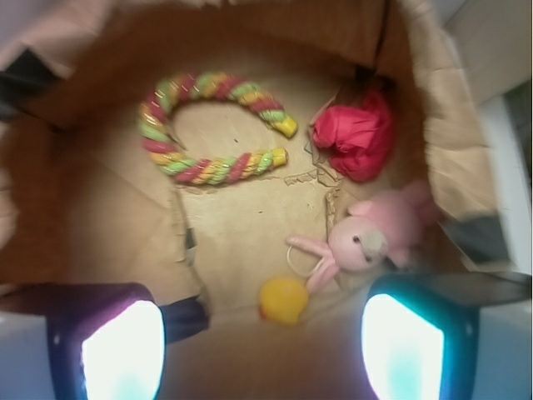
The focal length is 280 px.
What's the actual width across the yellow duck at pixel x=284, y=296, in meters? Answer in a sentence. The width of the yellow duck at pixel x=284, y=296 is 0.031 meters.
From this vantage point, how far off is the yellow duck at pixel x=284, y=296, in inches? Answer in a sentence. The range from the camera to the yellow duck at pixel x=284, y=296 is 7.1 inches.
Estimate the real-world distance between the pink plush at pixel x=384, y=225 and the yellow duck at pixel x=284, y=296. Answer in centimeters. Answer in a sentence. The pink plush at pixel x=384, y=225 and the yellow duck at pixel x=284, y=296 are 7.8 centimeters apart.
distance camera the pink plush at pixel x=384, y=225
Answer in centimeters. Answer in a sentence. Looking through the camera, the pink plush at pixel x=384, y=225 is about 17.0 centimeters away.
